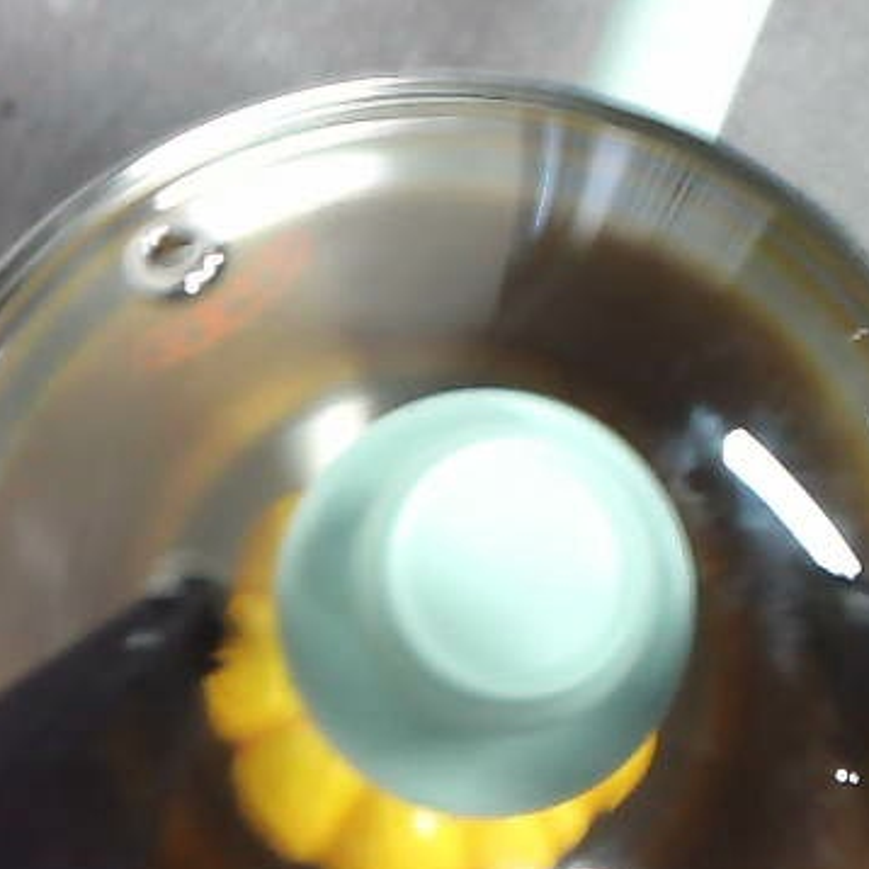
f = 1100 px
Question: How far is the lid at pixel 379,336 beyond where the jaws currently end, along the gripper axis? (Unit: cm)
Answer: 5.1 centimeters in the pointing direction.

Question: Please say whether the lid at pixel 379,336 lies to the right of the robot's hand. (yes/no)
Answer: no

